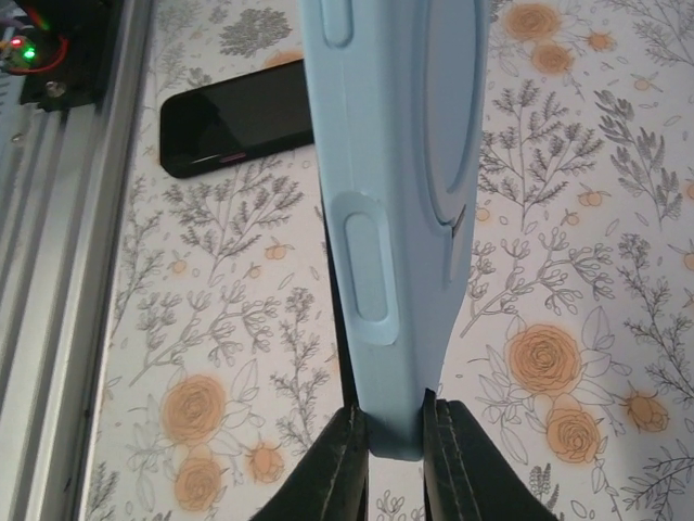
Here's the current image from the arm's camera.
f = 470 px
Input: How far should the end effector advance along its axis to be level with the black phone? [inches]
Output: 11.1
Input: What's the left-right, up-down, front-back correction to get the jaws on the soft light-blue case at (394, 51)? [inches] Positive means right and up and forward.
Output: [-0.1, +2.8, -0.5]
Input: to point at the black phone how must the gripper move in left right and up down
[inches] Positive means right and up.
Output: [-5.0, +0.8]
